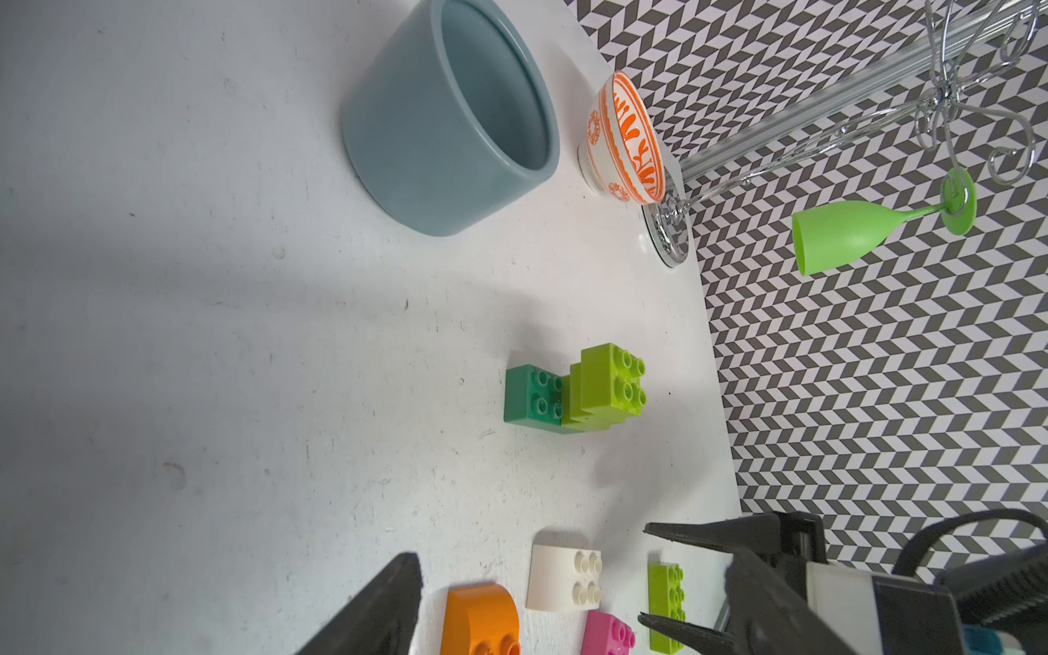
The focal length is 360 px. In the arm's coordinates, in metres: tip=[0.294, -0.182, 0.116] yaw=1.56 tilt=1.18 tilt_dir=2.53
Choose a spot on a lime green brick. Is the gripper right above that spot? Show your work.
Lime green brick: pixel (613, 399)
Where the gripper would land: (361, 545)
Offset right in the picture ≈ 0.084 m
Offset up in the picture ≈ 0.064 m
Picture right, in the arm's axes = (cos(yaw), sin(yaw)) = (cos(1.56), sin(1.56)) = (0.011, 1.000)
Picture up, in the arm's axes = (-sin(yaw), cos(yaw)) = (-1.000, 0.011)
Move = offset right * picture right + offset up * picture up = 0.084 * (0.011, 1.000) + 0.064 * (-1.000, 0.011) = (-0.063, 0.085) m
New position = tip + move = (0.294, -0.182) + (-0.063, 0.085) = (0.231, -0.097) m
Length of the move = sqrt((-0.063)^2 + 0.085^2) = 0.106 m
Lined up (within 0.02 m)? 0.106 >= 0.02, so no
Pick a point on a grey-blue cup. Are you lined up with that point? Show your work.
Grey-blue cup: pixel (449, 121)
Where the gripper would land: (361, 545)
Offset right in the picture ≈ -0.033 m (as if seen from straight overhead; perspective puts the point's pixel right of the landing spot)
Offset up in the picture ≈ 0.141 m
Picture right, in the arm's axes = (cos(yaw), sin(yaw)) = (cos(1.56), sin(1.56)) = (0.011, 1.000)
Picture up, in the arm's axes = (-sin(yaw), cos(yaw)) = (-1.000, 0.011)
Move = offset right * picture right + offset up * picture up = -0.033 * (0.011, 1.000) + 0.141 * (-1.000, 0.011) = (-0.141, -0.031) m
New position = tip + move = (0.294, -0.182) + (-0.141, -0.031) = (0.153, -0.213) m
Length of the move = sqrt((-0.141)^2 + (-0.031)^2) = 0.144 m
Lined up (within 0.02 m)? 0.144 >= 0.02, so no
